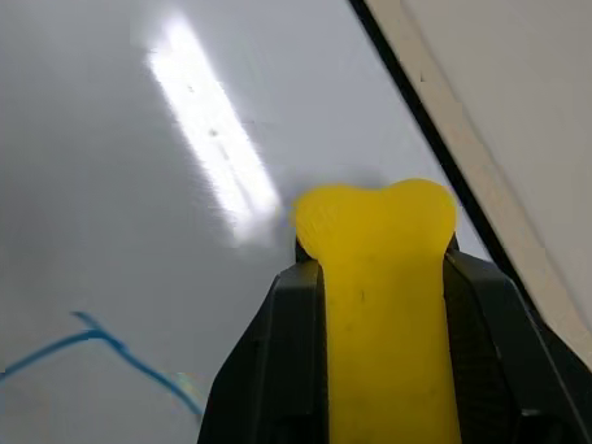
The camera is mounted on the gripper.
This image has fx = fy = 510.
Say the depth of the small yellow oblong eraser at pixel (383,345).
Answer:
Roughly 87 millimetres from the viewpoint.
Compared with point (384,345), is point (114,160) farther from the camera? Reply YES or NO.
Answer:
YES
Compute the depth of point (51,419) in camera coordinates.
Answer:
The depth is 118 millimetres.
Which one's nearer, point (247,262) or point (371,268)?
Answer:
Pretty sure it's point (371,268).
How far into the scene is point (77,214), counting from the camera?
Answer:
The depth is 128 millimetres.
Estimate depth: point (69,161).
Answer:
Somewhere near 130 millimetres.
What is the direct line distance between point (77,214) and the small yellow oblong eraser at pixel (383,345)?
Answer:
Around 82 millimetres.
